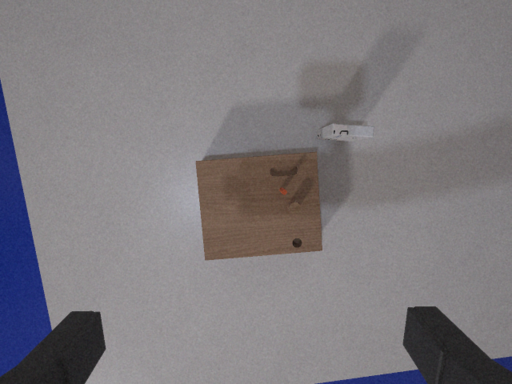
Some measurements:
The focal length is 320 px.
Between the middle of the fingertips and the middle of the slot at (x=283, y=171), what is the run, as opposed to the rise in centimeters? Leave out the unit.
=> 6
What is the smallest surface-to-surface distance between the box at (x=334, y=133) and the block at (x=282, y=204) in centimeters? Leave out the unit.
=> 2
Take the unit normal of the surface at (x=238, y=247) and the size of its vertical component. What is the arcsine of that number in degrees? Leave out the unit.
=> 90
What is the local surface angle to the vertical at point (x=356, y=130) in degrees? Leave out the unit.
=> 89
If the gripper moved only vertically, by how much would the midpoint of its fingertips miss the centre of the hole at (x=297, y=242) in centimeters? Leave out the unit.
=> 6
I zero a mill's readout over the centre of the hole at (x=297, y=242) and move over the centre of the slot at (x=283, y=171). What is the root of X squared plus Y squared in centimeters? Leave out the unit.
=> 8
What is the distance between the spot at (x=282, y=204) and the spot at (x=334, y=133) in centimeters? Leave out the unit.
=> 9
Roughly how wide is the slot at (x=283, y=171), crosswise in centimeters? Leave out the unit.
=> 1
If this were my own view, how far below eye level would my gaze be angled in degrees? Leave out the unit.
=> 84
